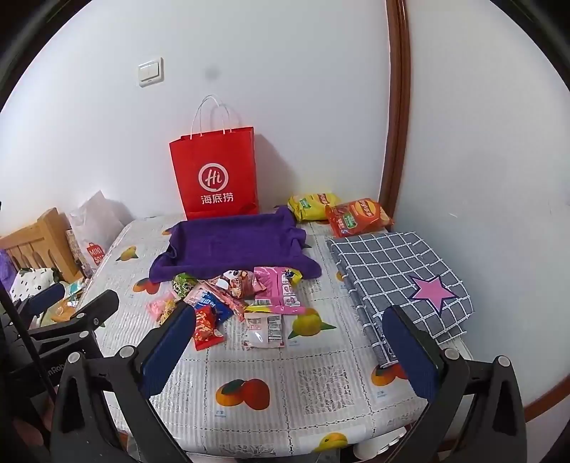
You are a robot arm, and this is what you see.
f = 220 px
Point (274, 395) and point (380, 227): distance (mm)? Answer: 526 mm.
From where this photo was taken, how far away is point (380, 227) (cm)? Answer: 61.1 cm.
